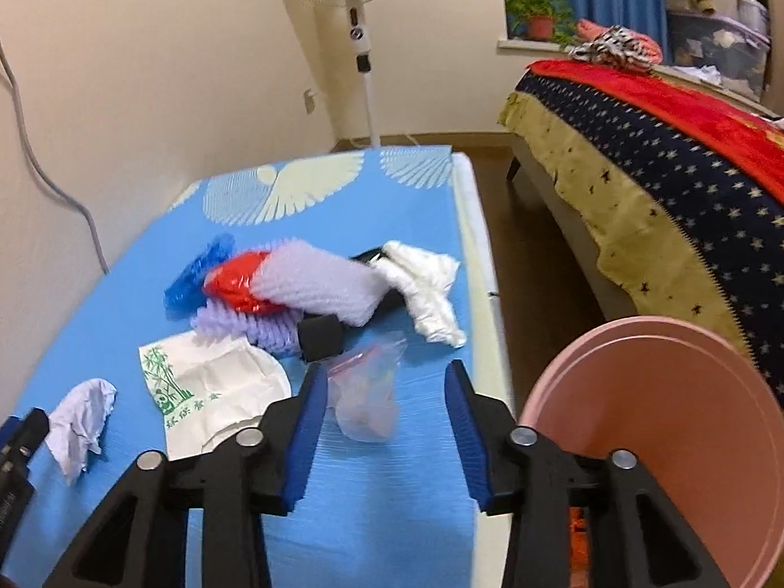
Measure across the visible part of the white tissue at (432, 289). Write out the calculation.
Physical size ≈ 8.0 cm
Opposite edges: (398, 241), (466, 337)
Size in pixels = √((466 - 398)² + (337 - 241)²) = 118 px
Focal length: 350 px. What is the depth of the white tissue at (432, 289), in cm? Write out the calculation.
Depth = focal length · physical size / size in pixels = 350 · 8.0 / 118 = 23.7 cm
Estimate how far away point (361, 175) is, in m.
0.45
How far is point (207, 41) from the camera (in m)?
0.53
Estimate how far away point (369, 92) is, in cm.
115.2
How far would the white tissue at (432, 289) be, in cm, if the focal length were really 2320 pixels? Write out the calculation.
Depth = focal length · physical size / size in pixels = 2320 · 8.0 / 118 = 157.3 cm
